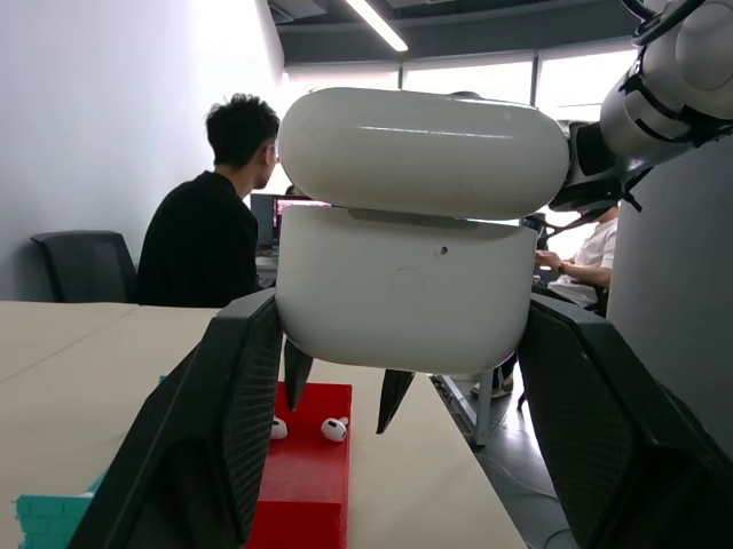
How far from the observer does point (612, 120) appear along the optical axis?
34.3cm

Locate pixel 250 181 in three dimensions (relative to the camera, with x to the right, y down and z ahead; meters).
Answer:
(-0.274, -0.228, 1.078)

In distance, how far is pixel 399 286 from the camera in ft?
0.278

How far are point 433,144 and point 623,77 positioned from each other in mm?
341

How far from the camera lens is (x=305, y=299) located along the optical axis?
86 mm

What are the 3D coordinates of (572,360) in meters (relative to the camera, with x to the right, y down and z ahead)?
(0.034, 0.014, 0.073)

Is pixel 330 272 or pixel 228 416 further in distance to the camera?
pixel 330 272

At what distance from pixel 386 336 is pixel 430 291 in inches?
0.47

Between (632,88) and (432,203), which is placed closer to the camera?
(432,203)

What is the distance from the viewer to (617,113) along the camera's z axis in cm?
33.4

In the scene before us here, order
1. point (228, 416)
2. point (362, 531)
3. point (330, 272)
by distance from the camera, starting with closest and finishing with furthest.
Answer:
point (228, 416), point (330, 272), point (362, 531)

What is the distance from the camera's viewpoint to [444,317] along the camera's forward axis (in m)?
0.084

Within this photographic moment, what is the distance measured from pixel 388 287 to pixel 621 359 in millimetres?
40

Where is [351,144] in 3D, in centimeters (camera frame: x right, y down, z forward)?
(-0.2, -2.2, 7.4)

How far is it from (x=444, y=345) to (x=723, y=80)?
28.7cm

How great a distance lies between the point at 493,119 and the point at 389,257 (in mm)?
30

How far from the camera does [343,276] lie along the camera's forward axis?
85mm

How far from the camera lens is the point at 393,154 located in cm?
7.4

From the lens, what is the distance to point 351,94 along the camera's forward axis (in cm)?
7.7

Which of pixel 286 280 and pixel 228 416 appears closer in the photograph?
pixel 228 416

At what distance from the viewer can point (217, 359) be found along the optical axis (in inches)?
2.70

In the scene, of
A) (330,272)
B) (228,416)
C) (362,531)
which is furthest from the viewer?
(362,531)
